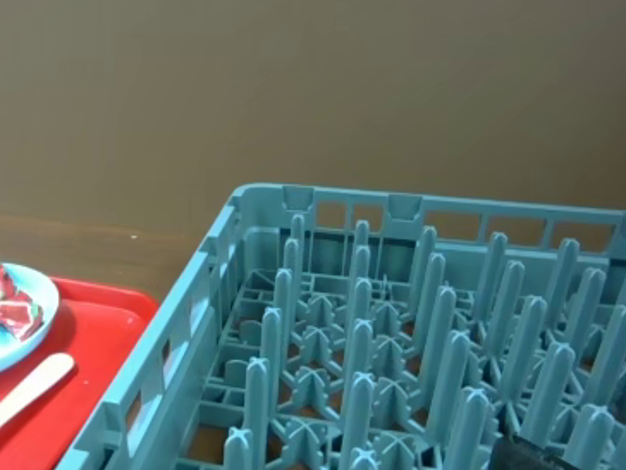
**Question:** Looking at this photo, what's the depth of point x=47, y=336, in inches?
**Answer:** Approx. 16.9 in.

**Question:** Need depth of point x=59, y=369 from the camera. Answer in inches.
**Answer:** Approx. 15.1 in.

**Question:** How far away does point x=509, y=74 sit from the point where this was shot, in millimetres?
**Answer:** Approx. 570 mm.

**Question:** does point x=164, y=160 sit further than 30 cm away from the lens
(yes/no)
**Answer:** Yes.

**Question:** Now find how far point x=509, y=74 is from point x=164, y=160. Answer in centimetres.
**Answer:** Approx. 36.4 cm.

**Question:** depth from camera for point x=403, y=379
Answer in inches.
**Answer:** Approx. 16.3 in.

